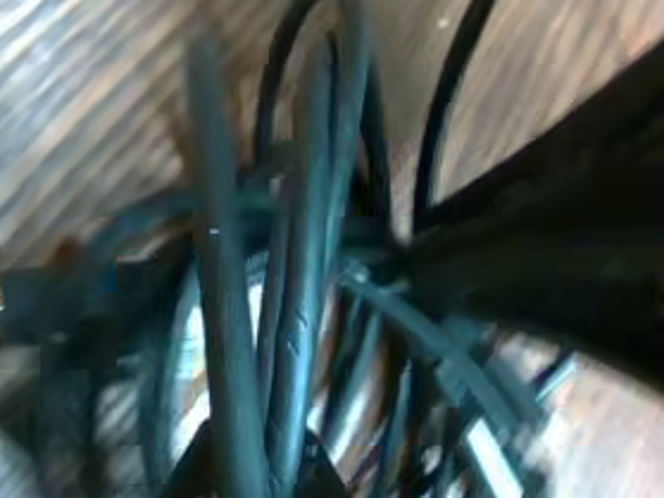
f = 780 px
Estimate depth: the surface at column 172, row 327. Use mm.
Roughly 145 mm from the viewpoint.

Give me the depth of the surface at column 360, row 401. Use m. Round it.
The camera is 0.18 m from the surface at column 360, row 401.

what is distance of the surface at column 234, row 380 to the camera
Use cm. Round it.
9 cm or so.

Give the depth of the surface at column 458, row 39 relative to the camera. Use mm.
That's 187 mm.

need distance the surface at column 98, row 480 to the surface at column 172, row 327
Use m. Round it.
approx 0.03 m

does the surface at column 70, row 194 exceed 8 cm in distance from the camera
Yes

